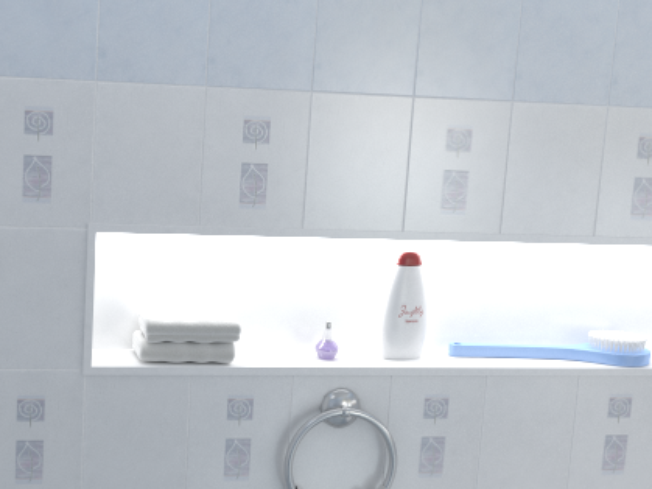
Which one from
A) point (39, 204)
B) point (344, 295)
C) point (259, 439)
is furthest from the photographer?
point (344, 295)

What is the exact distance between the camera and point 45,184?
3.10 metres

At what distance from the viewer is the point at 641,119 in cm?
353

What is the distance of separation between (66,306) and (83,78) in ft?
1.71

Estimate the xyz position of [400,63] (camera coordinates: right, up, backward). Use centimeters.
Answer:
(17, 42, -332)

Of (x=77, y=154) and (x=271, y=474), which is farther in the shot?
(x=271, y=474)

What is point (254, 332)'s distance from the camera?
350 centimetres

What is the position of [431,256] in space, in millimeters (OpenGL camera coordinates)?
(271, -32, -3619)

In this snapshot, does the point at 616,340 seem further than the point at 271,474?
Yes

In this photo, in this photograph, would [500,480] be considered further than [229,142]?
Yes

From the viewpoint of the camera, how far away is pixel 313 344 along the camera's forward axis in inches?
140

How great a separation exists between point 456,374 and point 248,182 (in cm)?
73

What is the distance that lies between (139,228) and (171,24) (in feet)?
1.53

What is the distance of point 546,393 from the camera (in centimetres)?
356

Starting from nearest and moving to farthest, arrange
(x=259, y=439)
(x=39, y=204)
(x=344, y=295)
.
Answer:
1. (x=39, y=204)
2. (x=259, y=439)
3. (x=344, y=295)

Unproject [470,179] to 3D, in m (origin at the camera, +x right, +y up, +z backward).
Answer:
(0.35, 0.15, -3.41)

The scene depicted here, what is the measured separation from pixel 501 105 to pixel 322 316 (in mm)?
688

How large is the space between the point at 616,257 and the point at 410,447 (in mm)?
798

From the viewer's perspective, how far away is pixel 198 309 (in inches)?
136

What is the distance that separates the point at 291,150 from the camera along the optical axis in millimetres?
3267

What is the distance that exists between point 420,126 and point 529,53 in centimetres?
32

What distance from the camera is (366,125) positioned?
3.31 meters

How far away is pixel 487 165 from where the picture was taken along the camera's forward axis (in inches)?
135
